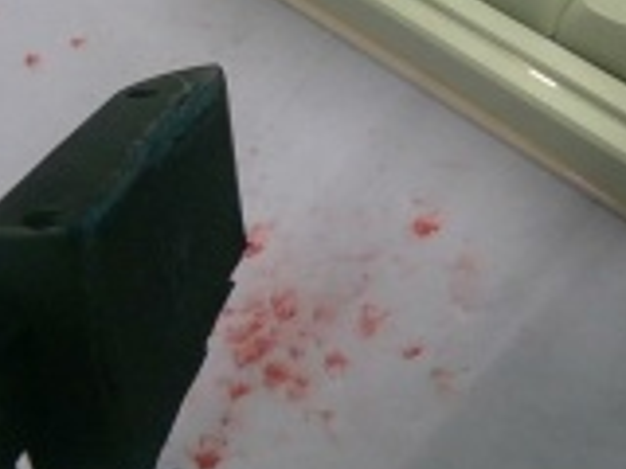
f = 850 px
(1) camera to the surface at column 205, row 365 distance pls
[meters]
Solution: 0.149 meters
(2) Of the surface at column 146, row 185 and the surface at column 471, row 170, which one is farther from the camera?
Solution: the surface at column 471, row 170
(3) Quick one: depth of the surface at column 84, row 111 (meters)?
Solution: 0.189 meters
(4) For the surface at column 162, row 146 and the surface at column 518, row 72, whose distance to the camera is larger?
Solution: the surface at column 518, row 72
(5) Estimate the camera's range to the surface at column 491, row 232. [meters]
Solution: 0.134 meters
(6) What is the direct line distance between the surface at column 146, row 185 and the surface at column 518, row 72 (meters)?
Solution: 0.058 meters
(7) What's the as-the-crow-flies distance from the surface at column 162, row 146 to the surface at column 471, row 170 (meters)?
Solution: 0.064 meters
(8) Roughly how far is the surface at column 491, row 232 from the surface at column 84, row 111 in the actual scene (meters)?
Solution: 0.097 meters
